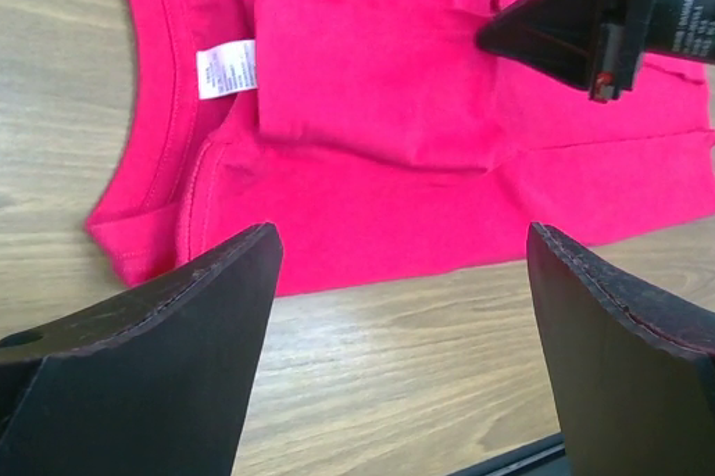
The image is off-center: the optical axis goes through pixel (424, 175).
**In the camera's frame, with x right, y down, z forward, what is the (x, y, z) position of the small white label in centimeters?**
(-10.0, -5.6, 27.7)

